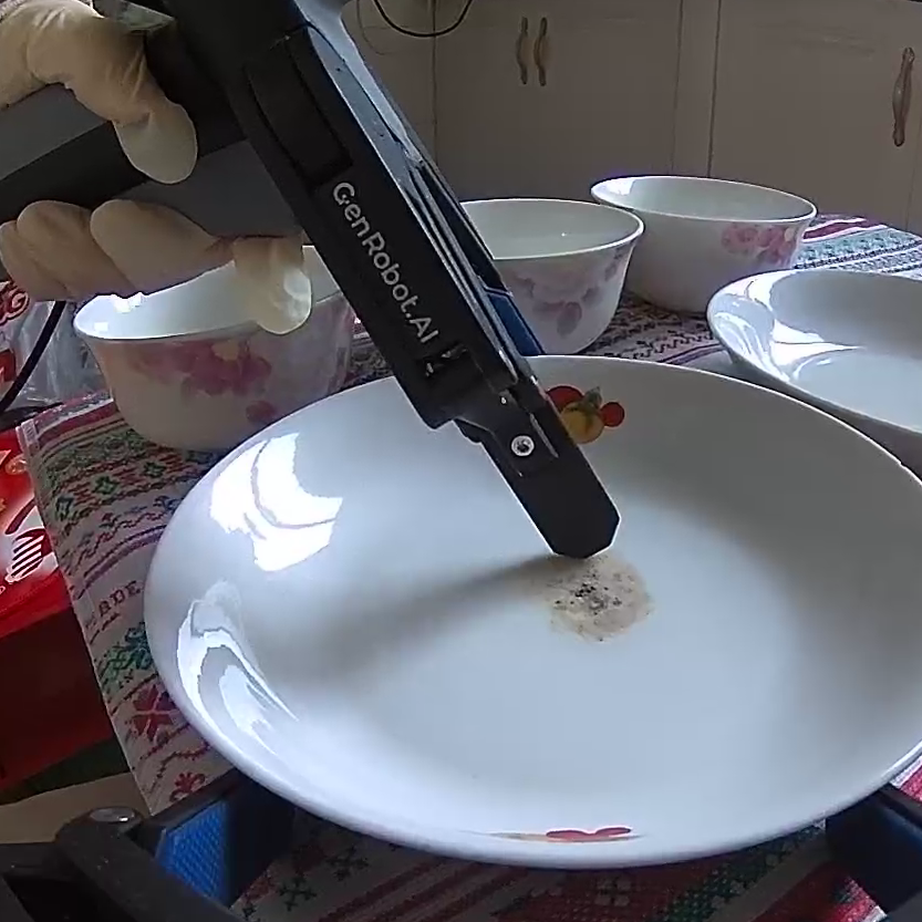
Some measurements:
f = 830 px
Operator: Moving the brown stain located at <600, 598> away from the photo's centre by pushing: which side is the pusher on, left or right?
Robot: Left.
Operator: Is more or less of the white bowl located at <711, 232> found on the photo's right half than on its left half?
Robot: More.
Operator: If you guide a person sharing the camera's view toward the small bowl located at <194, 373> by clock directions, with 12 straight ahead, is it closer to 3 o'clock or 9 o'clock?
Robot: 9 o'clock.
